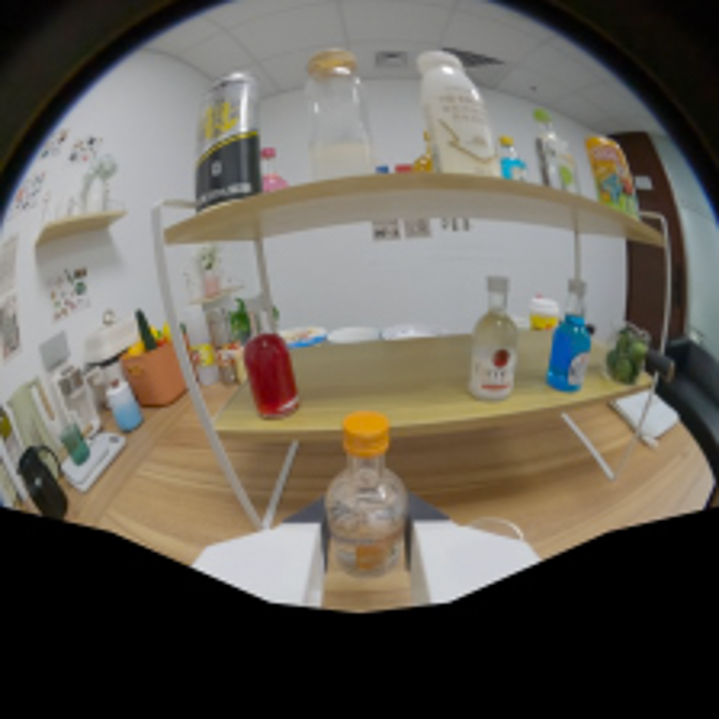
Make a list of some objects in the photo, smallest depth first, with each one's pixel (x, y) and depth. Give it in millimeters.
glass milk bottle: [495, 335], 190 mm
blue liquid bottle: [569, 354], 191 mm
red liquid bottle: [268, 361], 207 mm
blue liquid bottle: [511, 168], 217 mm
two-tier wooden shelf: [422, 386], 251 mm
brown storage box: [155, 380], 551 mm
white bottle: [200, 348], 648 mm

